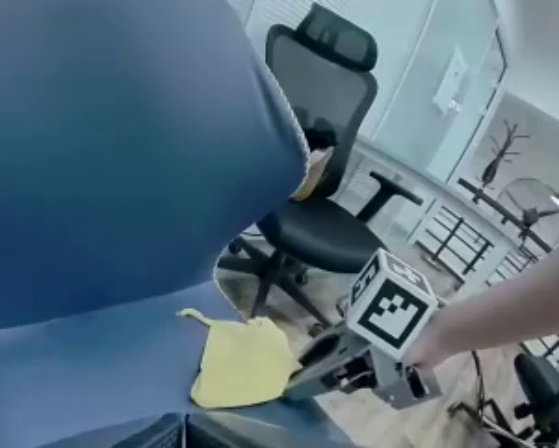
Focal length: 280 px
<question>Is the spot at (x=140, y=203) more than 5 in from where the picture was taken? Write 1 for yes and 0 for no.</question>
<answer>1</answer>
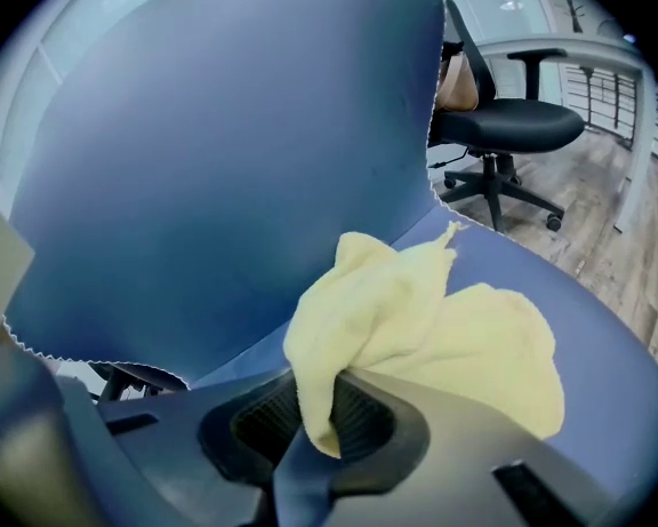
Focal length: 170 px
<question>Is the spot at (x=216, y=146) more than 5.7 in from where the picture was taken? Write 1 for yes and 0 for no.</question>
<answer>0</answer>
